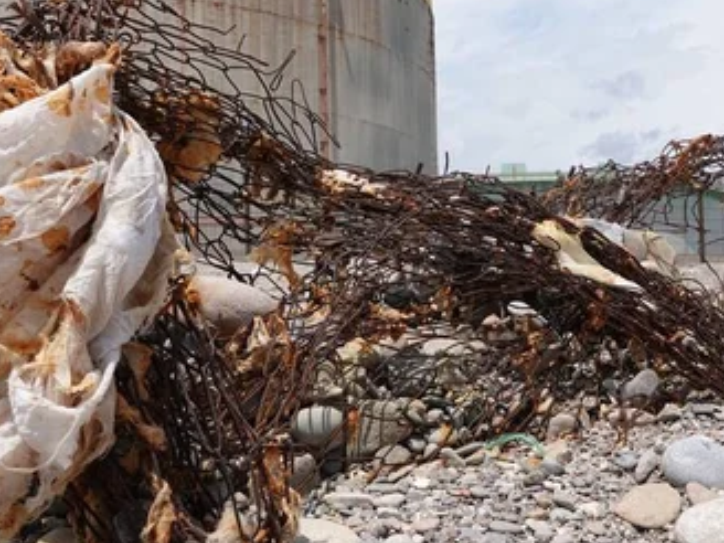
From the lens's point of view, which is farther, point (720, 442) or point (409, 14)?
point (409, 14)

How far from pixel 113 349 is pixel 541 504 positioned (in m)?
1.35

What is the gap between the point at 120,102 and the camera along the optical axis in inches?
116

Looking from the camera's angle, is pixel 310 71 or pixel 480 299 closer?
pixel 480 299

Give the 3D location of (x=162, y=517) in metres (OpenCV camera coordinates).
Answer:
(-0.50, 0.62, 2.39)

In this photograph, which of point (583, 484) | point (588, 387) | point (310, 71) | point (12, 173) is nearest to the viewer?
point (12, 173)

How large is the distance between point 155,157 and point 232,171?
116 centimetres

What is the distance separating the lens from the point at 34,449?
83.6 inches

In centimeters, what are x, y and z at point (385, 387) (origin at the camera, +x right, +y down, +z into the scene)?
(9, 46, 370)

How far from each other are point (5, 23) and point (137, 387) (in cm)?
146

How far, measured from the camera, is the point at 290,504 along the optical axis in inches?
103

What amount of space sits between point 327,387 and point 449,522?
921mm

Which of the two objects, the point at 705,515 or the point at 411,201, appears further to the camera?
the point at 411,201

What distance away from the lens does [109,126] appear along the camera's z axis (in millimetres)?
2464

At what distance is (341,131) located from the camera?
14.1 metres

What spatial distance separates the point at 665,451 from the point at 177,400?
1518 mm

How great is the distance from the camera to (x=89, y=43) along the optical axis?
9.14 ft

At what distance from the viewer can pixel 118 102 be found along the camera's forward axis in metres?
2.94

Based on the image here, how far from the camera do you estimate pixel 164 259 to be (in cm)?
250

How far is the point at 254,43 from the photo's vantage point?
526 inches

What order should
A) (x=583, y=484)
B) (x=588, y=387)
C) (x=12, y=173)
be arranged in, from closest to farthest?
(x=12, y=173)
(x=583, y=484)
(x=588, y=387)

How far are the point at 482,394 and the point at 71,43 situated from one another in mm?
1981

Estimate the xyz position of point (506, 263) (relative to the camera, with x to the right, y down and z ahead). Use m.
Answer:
(0.63, -0.03, 4.02)
